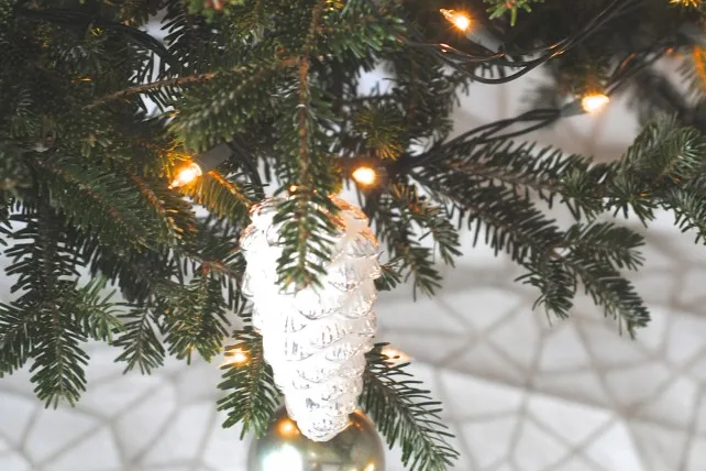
Tell me the actual length of the white pine cone ornament near x=313, y=320. Roughly is fine. Say it as you would aloud.
one hundred ten millimetres
For a 89 millimetres opening, is the white pine cone ornament near x=313, y=320 narrow enough? Yes or no?
yes
